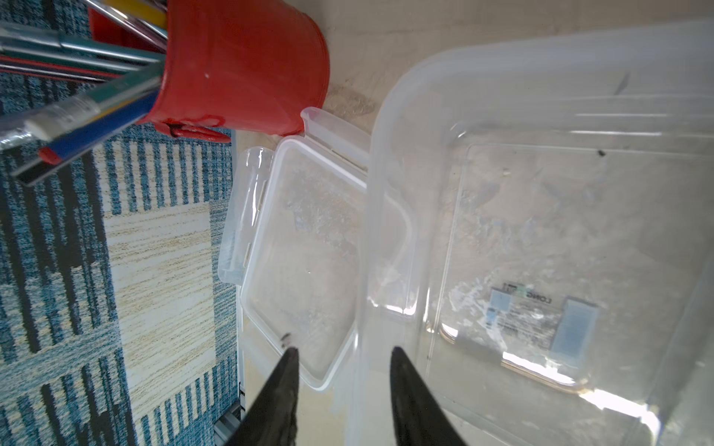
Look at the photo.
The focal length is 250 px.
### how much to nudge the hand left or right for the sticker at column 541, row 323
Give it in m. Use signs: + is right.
0.110

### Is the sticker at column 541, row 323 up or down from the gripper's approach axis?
down

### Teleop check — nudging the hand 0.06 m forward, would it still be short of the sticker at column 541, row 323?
No.

